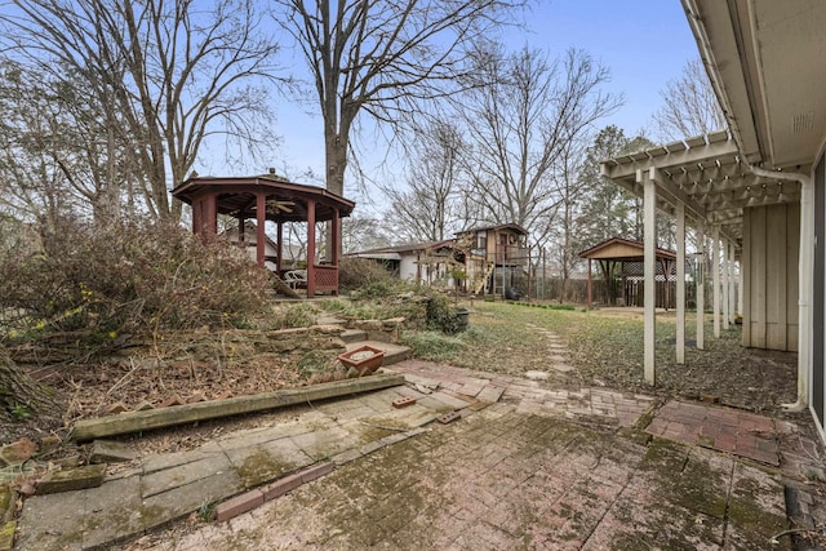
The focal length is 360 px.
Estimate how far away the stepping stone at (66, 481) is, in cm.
174.9
